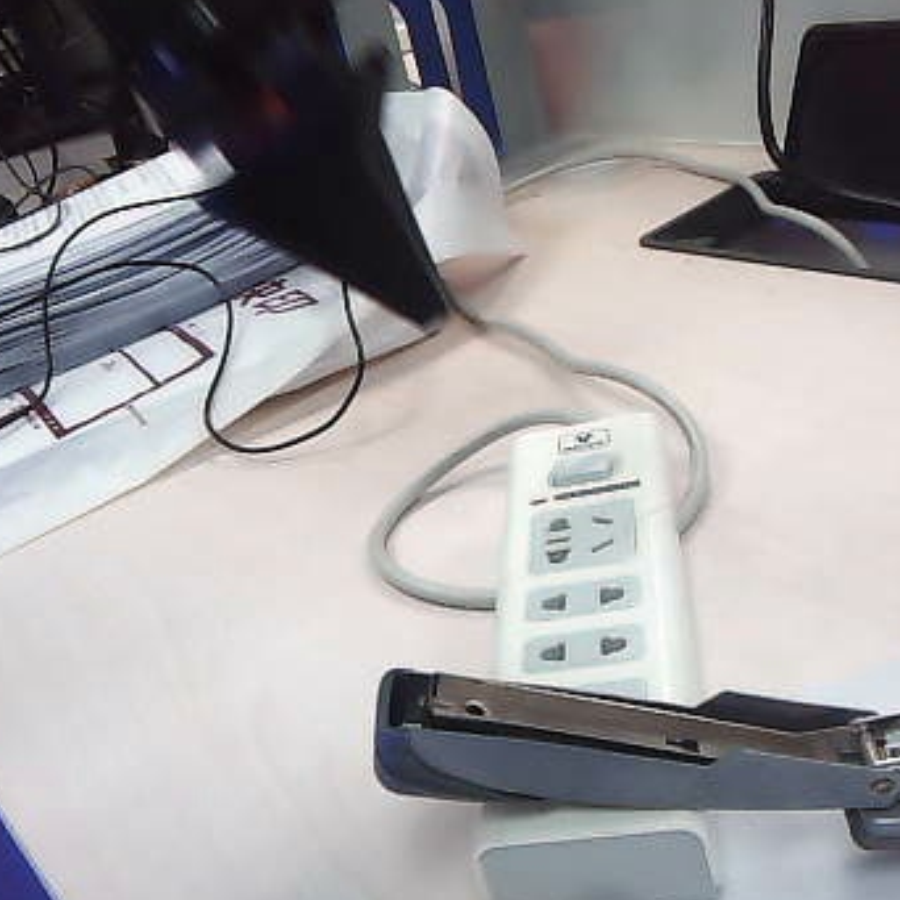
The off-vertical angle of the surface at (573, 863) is 3°.
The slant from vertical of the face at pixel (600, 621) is 88°.
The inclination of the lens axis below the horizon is 27°.
